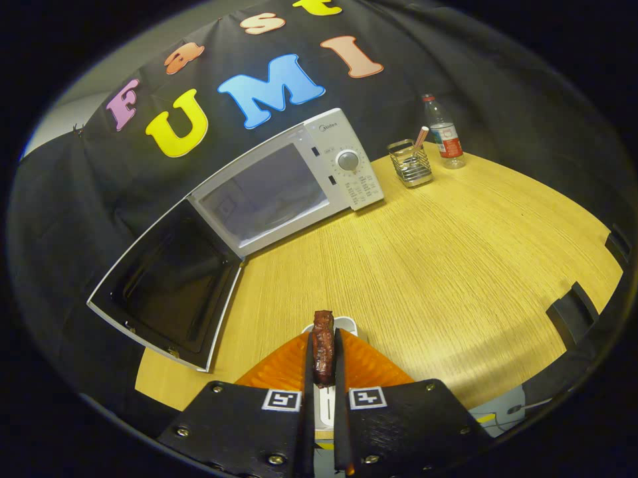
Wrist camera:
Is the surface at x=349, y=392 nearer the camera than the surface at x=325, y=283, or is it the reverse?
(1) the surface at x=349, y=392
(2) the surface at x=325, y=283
(1) the surface at x=349, y=392
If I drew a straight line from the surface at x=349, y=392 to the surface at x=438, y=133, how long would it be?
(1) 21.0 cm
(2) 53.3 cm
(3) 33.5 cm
(2) 53.3 cm
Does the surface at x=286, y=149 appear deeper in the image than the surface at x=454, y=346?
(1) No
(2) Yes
(2) Yes
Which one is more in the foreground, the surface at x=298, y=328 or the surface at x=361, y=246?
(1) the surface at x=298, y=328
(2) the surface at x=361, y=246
(1) the surface at x=298, y=328
